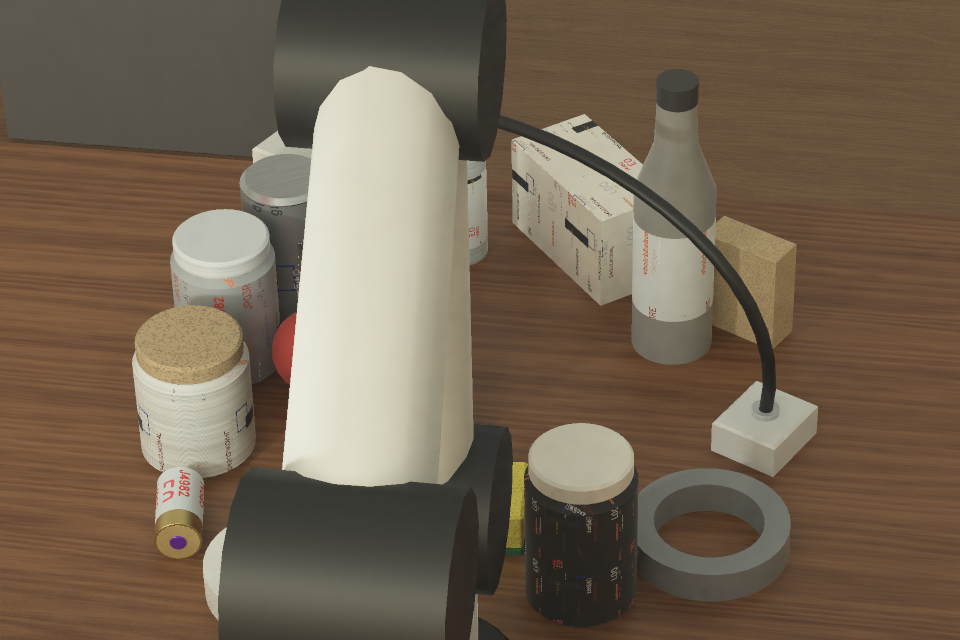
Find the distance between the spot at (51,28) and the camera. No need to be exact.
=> 4.0 metres
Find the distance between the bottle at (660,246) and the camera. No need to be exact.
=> 2.2 metres
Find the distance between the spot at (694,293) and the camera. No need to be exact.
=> 2.3 metres
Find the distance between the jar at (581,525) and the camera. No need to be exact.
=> 2.0 metres
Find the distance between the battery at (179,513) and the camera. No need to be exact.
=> 2.1 metres
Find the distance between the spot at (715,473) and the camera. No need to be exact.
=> 2.2 metres
